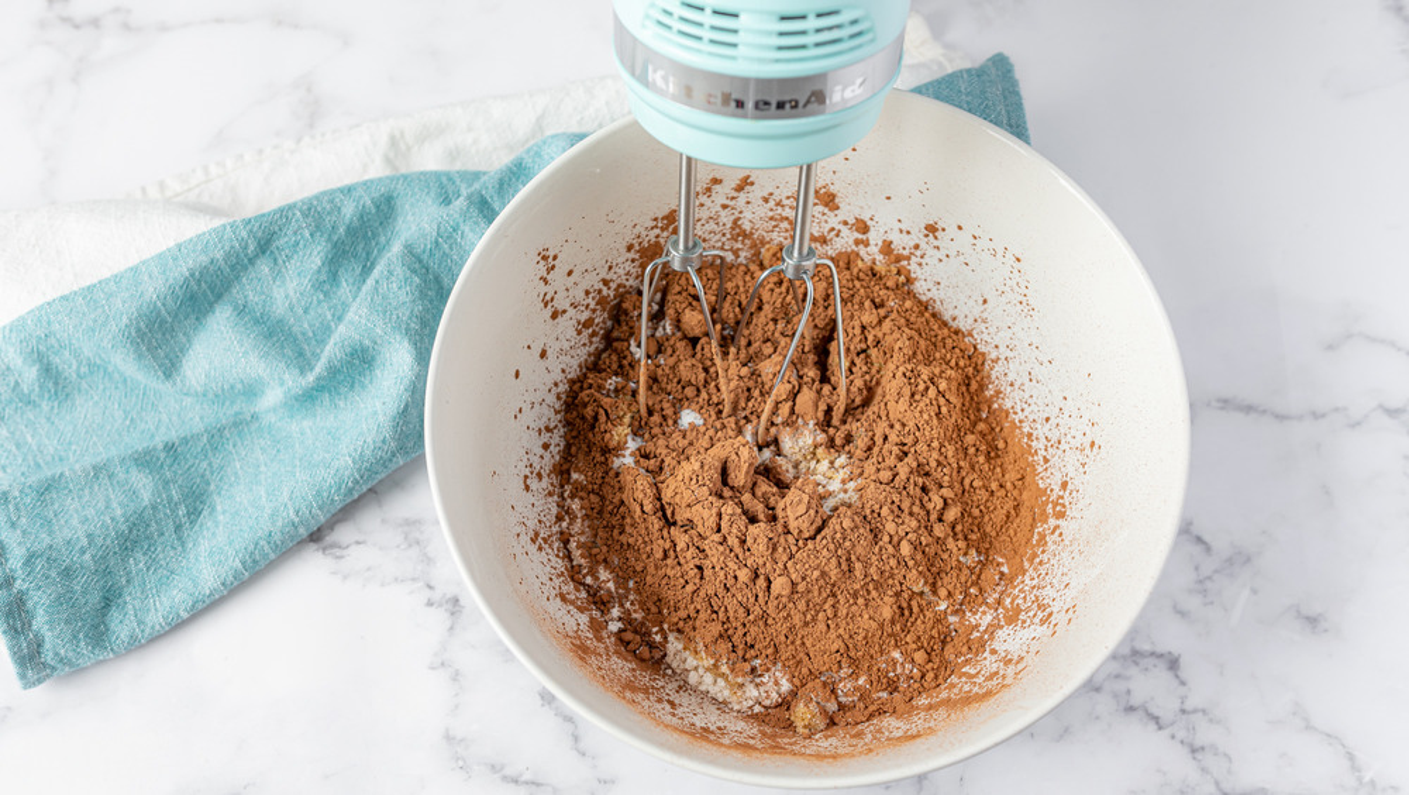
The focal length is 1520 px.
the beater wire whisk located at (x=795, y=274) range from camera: 55.8 cm
